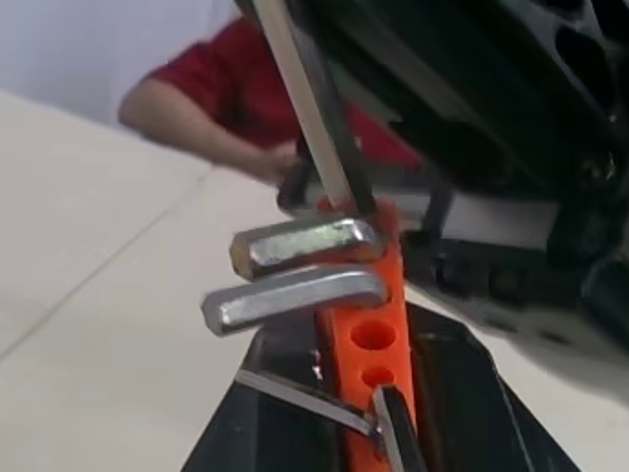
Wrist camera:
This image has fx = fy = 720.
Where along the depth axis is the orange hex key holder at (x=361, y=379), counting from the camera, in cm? around 7.0 centimetres
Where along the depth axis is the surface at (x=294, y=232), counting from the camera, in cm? around 7.5 centimetres
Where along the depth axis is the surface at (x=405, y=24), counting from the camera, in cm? around 7.4 centimetres
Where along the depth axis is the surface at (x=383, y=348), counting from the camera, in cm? around 7.2 centimetres
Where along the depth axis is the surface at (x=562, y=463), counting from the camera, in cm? around 6.6 centimetres
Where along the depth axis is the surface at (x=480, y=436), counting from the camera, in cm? around 6.7 centimetres
